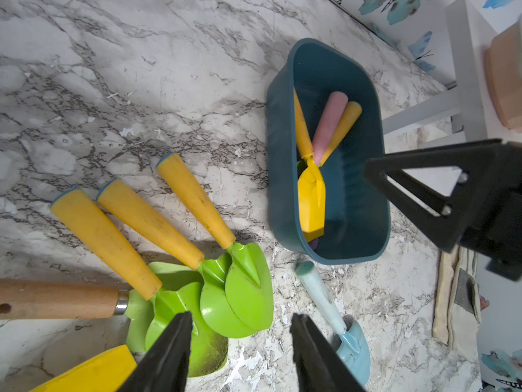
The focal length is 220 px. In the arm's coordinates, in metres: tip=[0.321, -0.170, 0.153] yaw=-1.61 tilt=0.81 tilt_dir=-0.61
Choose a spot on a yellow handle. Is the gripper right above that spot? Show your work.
Yellow handle: pixel (173, 170)
Where the gripper would land: (175, 283)
Offset right in the image ~ -0.009 m
Offset up in the image ~ 0.095 m
Image right, in the arm's axes = (cos(yaw), sin(yaw)) = (cos(-1.61), sin(-1.61)) = (-0.039, -0.999)
Image up, in the arm's axes = (-sin(yaw), cos(yaw)) = (0.999, -0.039)
Move = offset right * image right + offset up * image up = -0.009 * (-0.039, -0.999) + 0.095 * (0.999, -0.039) = (0.095, 0.005) m
New position = tip + move = (0.321, -0.170) + (0.095, 0.005) = (0.416, -0.165) m
Distance to move = sqrt(0.095**2 + 0.005**2) = 0.095 m
Lined up (within 0.02 m)? 0.095 >= 0.02, so no
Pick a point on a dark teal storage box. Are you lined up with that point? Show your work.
Dark teal storage box: pixel (319, 71)
Where the gripper would land: (175, 283)
Offset right in the image ~ 0.172 m
Offset up in the image ~ 0.248 m
Image right, in the arm's axes = (cos(yaw), sin(yaw)) = (cos(-1.61), sin(-1.61)) = (-0.039, -0.999)
Image up, in the arm's axes = (-sin(yaw), cos(yaw)) = (0.999, -0.039)
Move = offset right * image right + offset up * image up = 0.172 * (-0.039, -0.999) + 0.248 * (0.999, -0.039) = (0.241, -0.181) m
New position = tip + move = (0.321, -0.170) + (0.241, -0.181) = (0.562, -0.351) m
Distance to move = sqrt(0.241**2 + (-0.181)**2) = 0.301 m
Lined up (within 0.02 m)? 0.301 >= 0.02, so no
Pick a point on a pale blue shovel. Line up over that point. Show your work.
Pale blue shovel: pixel (354, 353)
Where the gripper would land: (175, 283)
Offset right in the image ~ 0.250 m
Offset up in the image ~ -0.106 m
Image right, in the arm's axes = (cos(yaw), sin(yaw)) = (cos(-1.61), sin(-1.61)) = (-0.039, -0.999)
Image up, in the arm's axes = (-sin(yaw), cos(yaw)) = (0.999, -0.039)
Move = offset right * image right + offset up * image up = 0.250 * (-0.039, -0.999) + (-0.106) * (0.999, -0.039) = (-0.116, -0.246) m
New position = tip + move = (0.321, -0.170) + (-0.116, -0.246) = (0.205, -0.416) m
Distance to move = sqrt((-0.116)**2 + (-0.246)**2) = 0.272 m
Lined up already (within 0.02 m)? 0.272 >= 0.02, so no
